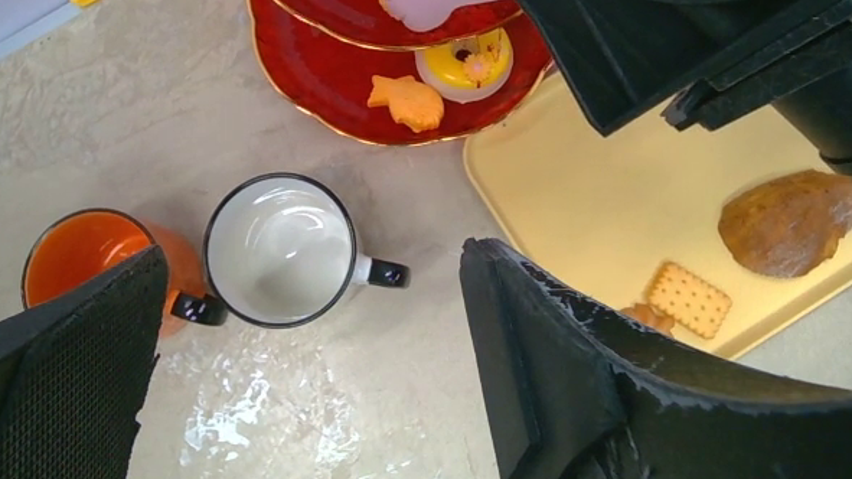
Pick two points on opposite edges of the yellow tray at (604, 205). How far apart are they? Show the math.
Actual span ≈ 22.7 cm
Edges: (542, 85), (795, 319)
Span in pixels = √((795 − 542)² + (319 − 85)²) = 345 px
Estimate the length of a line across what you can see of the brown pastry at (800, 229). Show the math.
Actual span ≈ 5.9 cm
Edges: (770, 182), (821, 262)
Span in pixels = √((821 − 770)² + (262 − 182)²) = 95 px
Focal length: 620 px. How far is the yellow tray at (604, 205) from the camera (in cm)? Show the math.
Depth = focal length × actual span / span in pixels = 620 × 22.7 / 345 = 40.8 cm
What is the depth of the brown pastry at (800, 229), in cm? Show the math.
Depth = focal length × actual span / span in pixels = 620 × 5.9 / 95 = 38.5 cm
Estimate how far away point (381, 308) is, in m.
0.433
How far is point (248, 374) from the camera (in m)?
0.430
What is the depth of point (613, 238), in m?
0.427
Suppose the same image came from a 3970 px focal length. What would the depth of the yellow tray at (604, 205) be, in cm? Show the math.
Depth = focal length × actual span / span in pixels = 3970 × 22.7 / 345 = 261.2 cm
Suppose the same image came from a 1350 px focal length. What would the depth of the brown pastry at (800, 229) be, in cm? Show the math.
Depth = focal length × actual span / span in pixels = 1350 × 5.9 / 95 = 83.8 cm
